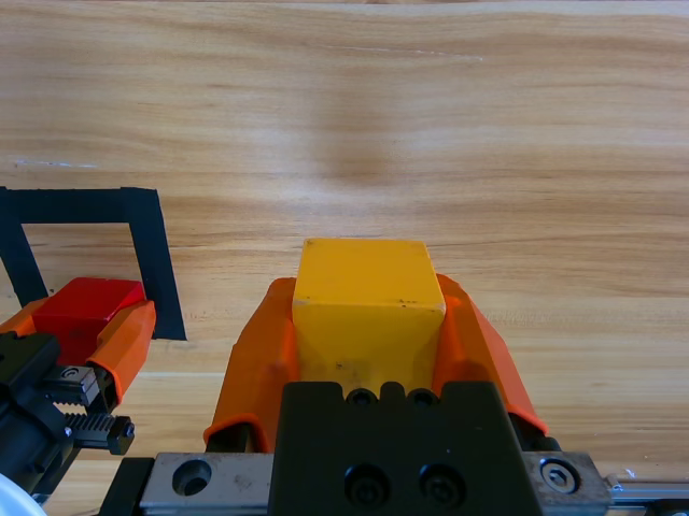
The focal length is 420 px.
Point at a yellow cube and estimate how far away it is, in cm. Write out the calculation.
Pixel: (369, 303)
Edge pixels: (293, 316), (444, 316)
Span in the image = 444 - 293 = 151 px
Actual span: about 4.1 cm
Depth = focal length * actual span / span in the image = 420 * 4.1 / 151 = 11.4 cm
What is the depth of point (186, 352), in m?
0.280
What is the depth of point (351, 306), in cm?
11.4
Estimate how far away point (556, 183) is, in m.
0.227
